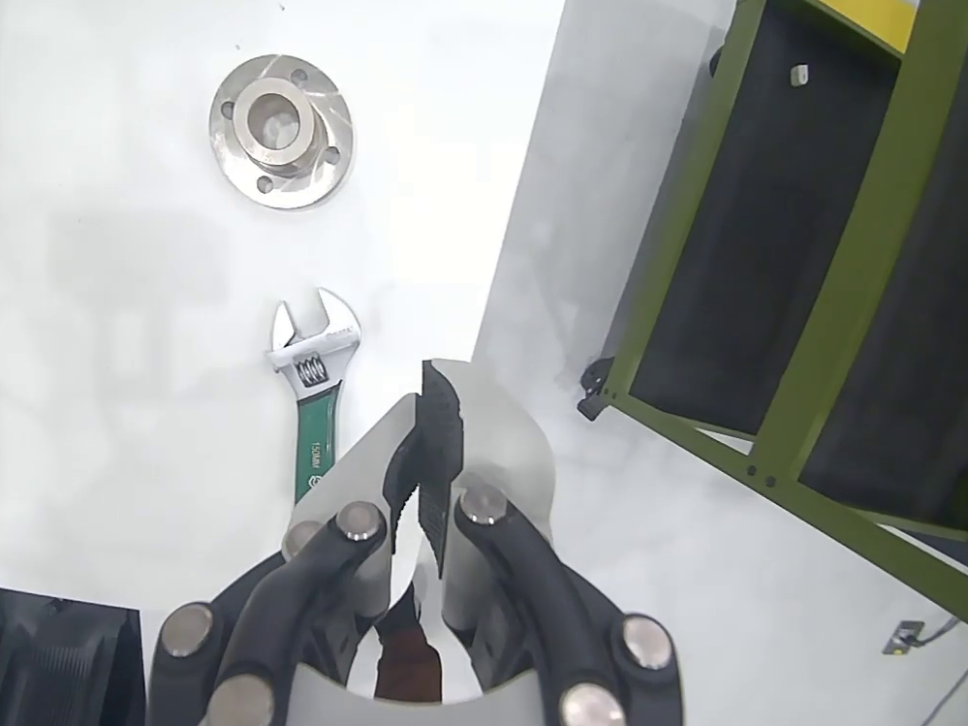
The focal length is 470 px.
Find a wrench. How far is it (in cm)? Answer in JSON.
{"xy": [313, 363], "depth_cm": 21.1}
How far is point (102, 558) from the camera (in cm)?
23.6
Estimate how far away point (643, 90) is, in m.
0.752
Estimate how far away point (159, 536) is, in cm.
23.6
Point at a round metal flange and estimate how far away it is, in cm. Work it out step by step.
Location: (278, 121)
Opposite edges: (265, 55), (296, 207)
Size in pixels = √((296 - 265)² + (207 - 55)²) = 155 px
True size ≈ 5.7 cm
Depth = focal length · true size / size in pixels = 470 · 5.7 / 155 = 17.3 cm
